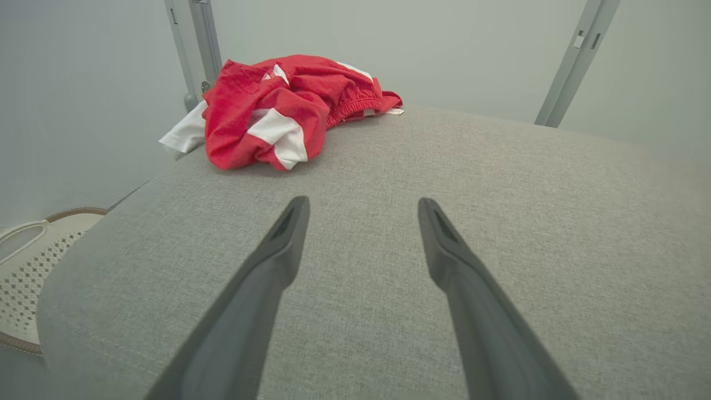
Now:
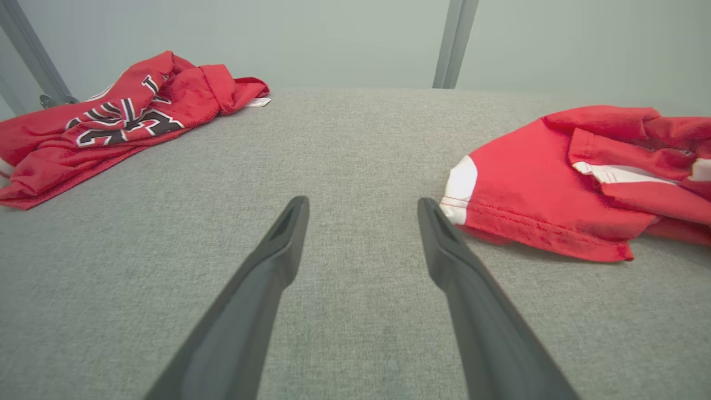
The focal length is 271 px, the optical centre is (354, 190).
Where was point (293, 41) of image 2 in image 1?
[411, 68]
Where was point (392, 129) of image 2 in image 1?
[512, 148]
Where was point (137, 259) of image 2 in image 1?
[326, 197]
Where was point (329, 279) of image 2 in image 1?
[467, 240]
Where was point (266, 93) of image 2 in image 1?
[400, 106]
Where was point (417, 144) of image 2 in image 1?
[535, 164]
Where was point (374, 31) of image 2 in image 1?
[487, 68]
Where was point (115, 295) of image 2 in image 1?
[314, 215]
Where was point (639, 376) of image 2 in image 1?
out of view
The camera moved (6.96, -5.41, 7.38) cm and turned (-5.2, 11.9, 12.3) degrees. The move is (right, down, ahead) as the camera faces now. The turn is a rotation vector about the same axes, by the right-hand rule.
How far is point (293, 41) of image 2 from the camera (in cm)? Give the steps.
In image 1: (411, 68)
Lens distortion: small
Without the rotation = (411, 68) rotated by (5.2, -11.9, -12.3) degrees = (325, 35)
Disparity in x = 325 - 293 = 32 px
Pixels from centre = 325 - 354 = -29 px
Depth = (focal length × move right - pixels from centre × move ahead) / disparity = (271 × 6.96 - (-29) × 7.38) / 32 = (1886.16 - (-214.02)) / 32 = 2100.18 / 32 = 65.6 cm
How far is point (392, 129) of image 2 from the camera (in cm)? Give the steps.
In image 1: (512, 148)
Lens distortion: small
Without the rotation = (512, 148) rotated by (5.2, -11.9, -12.3) degrees = (433, 102)
Disparity in x = 433 - 392 = 41 px
Pixels from centre = 433 - 354 = 79 px
Depth = (focal length × move right - pixels from centre × move ahead) / disparity = (271 × 6.96 - 79 × 7.38) / 41 = (1886.16 - 583.02) / 41 = 1303.14 / 41 = 31.8 cm
